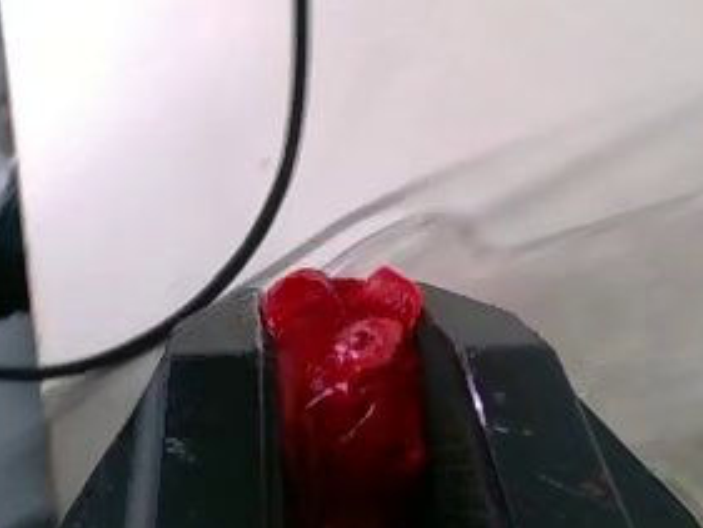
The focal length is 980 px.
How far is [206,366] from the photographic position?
0.07 m

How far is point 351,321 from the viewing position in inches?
3.35

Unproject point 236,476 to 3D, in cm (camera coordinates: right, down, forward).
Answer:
(-0.8, 1.4, 6.4)

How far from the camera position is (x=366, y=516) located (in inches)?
3.17

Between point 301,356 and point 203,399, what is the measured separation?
1.3cm

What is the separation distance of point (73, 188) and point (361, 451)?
1.190 feet

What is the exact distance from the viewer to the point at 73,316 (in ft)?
1.18

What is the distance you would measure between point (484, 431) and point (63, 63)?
465 mm

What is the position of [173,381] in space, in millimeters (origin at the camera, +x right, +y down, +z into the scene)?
(-14, 9, 73)

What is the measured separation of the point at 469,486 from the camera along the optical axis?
6.9cm

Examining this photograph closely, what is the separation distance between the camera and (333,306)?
0.09 metres

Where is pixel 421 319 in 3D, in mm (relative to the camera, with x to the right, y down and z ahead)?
(6, 5, 86)

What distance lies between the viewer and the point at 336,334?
0.275 ft

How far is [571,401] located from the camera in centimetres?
7.3

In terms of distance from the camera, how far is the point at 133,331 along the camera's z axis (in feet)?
1.11
